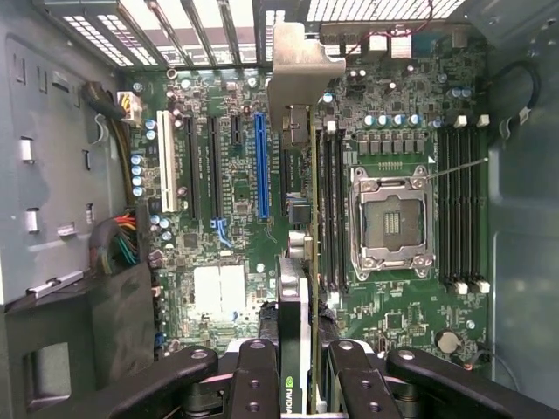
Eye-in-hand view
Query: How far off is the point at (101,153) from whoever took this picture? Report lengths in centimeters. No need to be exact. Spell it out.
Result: Twenty-seven centimetres.
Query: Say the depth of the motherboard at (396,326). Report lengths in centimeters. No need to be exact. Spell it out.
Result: Thirty-two centimetres.
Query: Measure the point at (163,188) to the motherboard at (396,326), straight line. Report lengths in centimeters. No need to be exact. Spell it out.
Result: Twenty-five centimetres.
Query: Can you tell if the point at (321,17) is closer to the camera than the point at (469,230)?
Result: Yes.
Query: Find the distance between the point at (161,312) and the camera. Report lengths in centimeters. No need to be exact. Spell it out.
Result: Thirty-one centimetres.
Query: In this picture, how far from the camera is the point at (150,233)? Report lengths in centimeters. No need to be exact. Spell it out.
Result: Thirty centimetres.
